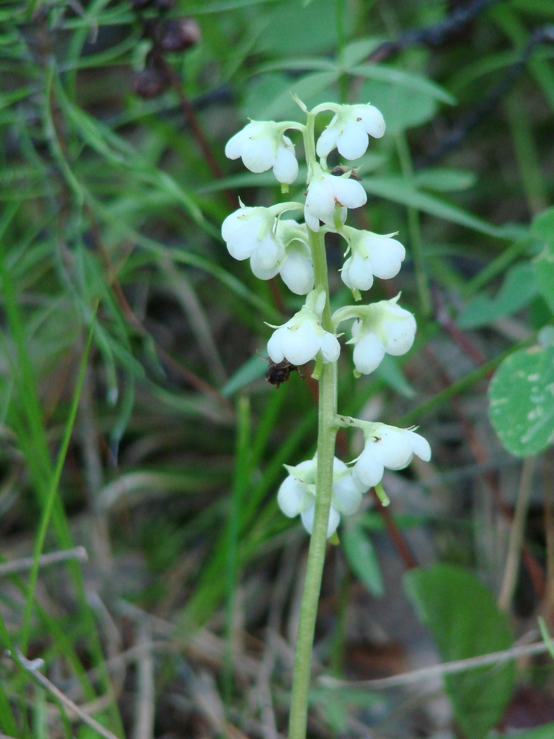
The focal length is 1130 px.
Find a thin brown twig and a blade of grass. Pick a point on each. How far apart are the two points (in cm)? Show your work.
Thin brown twig: pixel (440, 668), depth ≈ 18.4 cm
Blade of grass: pixel (53, 489), depth ≈ 16.6 cm
Gap across the image ≈ 6.7 cm
Depth gap = 18.4 - 16.6 = 1.8 cm
Straight-line distance = sqrt(gap across the image^2 + depth gap^2) = sqrt(6.7^2 + 1.8^2) = 6.9 cm
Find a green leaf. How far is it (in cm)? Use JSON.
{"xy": [434, 206], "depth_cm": 21.0}
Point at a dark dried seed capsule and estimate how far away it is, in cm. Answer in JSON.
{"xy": [178, 34], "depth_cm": 21.9}
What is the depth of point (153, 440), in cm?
27.6
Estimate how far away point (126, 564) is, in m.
0.258
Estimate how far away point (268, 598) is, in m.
0.253
